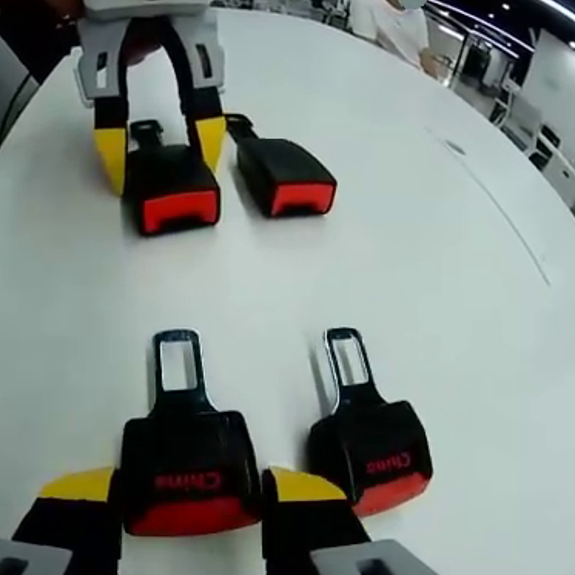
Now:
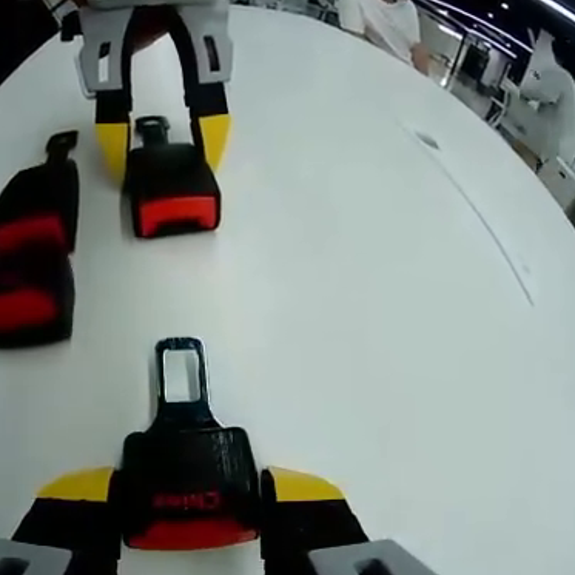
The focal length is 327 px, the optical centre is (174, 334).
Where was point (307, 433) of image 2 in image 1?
[417, 376]
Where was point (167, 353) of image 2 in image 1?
moved
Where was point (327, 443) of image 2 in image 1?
[430, 383]
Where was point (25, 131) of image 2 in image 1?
hidden
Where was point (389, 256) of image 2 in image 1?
[442, 242]
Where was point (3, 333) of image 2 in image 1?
moved
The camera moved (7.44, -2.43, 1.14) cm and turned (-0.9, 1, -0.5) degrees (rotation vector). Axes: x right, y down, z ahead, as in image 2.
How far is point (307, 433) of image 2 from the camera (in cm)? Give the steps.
Same point in image 1: (417, 376)
Lens distortion: too large to triangulate
Estimated depth: about 14.2 cm
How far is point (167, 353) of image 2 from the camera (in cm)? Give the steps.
Same point in image 1: it moved, so can't triangulate
Estimated depth: about 14.9 cm
